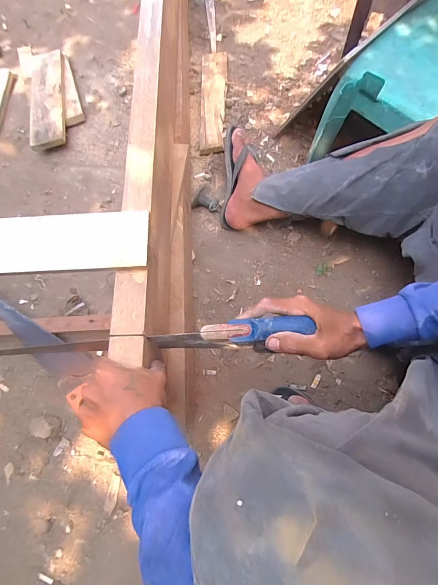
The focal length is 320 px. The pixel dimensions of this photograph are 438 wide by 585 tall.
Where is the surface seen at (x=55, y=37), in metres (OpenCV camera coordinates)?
(-0.512, -0.798, 0.997)

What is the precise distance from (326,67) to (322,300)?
68.2 cm

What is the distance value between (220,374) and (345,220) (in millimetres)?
403

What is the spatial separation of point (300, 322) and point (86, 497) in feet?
1.838

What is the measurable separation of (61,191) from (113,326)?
58.8 cm

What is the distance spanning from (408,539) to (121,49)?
4.066ft

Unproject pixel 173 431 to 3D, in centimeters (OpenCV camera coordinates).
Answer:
(-4.8, 14.6, 33.3)

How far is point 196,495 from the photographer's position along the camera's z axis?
0.208 metres

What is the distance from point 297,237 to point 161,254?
37.4 centimetres

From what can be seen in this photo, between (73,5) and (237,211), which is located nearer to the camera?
(237,211)

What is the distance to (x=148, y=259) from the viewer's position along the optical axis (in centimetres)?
44.7

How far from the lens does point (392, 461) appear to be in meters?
0.193

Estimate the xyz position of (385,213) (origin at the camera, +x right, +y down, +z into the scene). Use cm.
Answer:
(30.0, -14.3, 57.4)

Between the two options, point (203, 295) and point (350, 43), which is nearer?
point (203, 295)

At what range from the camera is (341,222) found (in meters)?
0.622

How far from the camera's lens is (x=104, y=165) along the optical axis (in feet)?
2.792

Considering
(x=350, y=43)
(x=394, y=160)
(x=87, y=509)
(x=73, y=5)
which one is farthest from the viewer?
(x=73, y=5)

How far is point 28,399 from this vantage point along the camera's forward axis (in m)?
0.682

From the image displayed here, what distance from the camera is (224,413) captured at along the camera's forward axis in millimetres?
659

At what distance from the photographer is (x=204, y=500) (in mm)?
194

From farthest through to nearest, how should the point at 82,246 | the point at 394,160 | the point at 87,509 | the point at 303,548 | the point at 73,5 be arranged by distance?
the point at 73,5, the point at 87,509, the point at 394,160, the point at 82,246, the point at 303,548

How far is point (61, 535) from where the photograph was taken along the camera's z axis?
59.0cm
